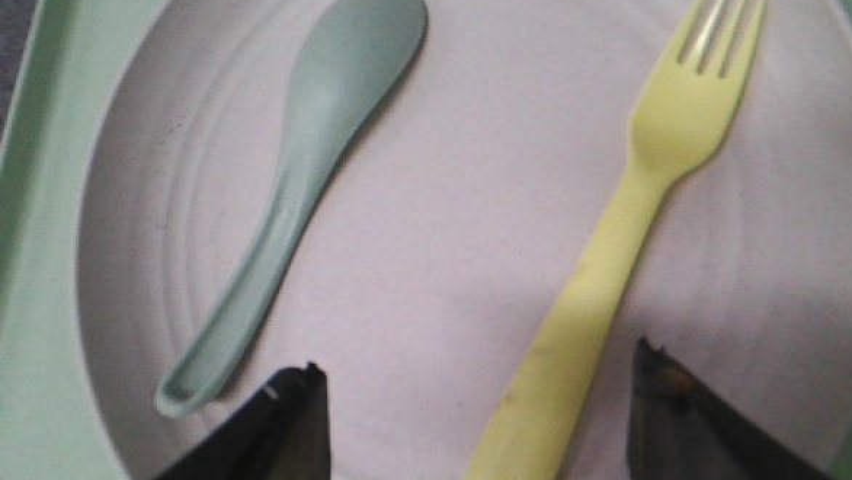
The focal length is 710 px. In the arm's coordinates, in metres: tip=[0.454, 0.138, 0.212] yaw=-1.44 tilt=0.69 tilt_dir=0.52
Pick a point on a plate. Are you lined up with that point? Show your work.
Plate: at (465, 221)
Going straight down, the gripper lands at: (563, 415)
Gap right in the picture: about -0.028 m
Gap up in the picture: about 0.056 m
Picture right, in the arm's axes = (cos(yaw), sin(yaw)) = (cos(-1.44), sin(-1.44)) = (0.130, -0.991)
Picture up, in the arm's axes = (-sin(yaw), cos(yaw)) = (0.991, 0.130)
Move = gap right * picture right + gap up * picture up = -0.028 * (0.130, -0.991) + 0.056 * (0.991, 0.130) = (0.052, 0.035) m
New position = tip + move = (0.454, 0.138) + (0.052, 0.035) = (0.506, 0.173) m
Distance to move = sqrt(0.052^2 + 0.035^2) = 0.063 m
Lined up (within 0.02 m)? 0.063 >= 0.02, so no
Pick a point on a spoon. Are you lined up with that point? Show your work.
Spoon: at (298, 185)
Going straight down, the gripper lands at: (563, 415)
Gap right in the picture: about -0.078 m
Gap up in the picture: about 0.070 m
Picture right, in the arm's axes = (cos(yaw), sin(yaw)) = (cos(-1.44), sin(-1.44)) = (0.130, -0.991)
Picture up, in the arm's axes = (-sin(yaw), cos(yaw)) = (0.991, 0.130)
Move = gap right * picture right + gap up * picture up = -0.078 * (0.130, -0.991) + 0.070 * (0.991, 0.130) = (0.059, 0.086) m
New position = tip + move = (0.454, 0.138) + (0.059, 0.086) = (0.513, 0.224) m
Distance to move = sqrt(0.059^2 + 0.086^2) = 0.104 m
Lined up (within 0.02 m)? 0.104 >= 0.02, so no
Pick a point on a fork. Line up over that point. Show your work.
Fork: at (618, 249)
Going straight down, the gripper lands at: (563, 415)
Gap right in the picture: about 0.017 m
Gap up in the picture: about 0.043 m
Picture right, in the arm's axes = (cos(yaw), sin(yaw)) = (cos(-1.44), sin(-1.44)) = (0.130, -0.991)
Picture up, in the arm's axes = (-sin(yaw), cos(yaw)) = (0.991, 0.130)
Move = gap right * picture right + gap up * picture up = 0.017 * (0.130, -0.991) + 0.043 * (0.991, 0.130) = (0.045, -0.011) m
New position = tip + move = (0.454, 0.138) + (0.045, -0.011) = (0.499, 0.127) m
Distance to move = sqrt(0.045^2 + (-0.011)^2) = 0.046 m
Already lined up (within 0.02 m)? 0.046 >= 0.02, so no
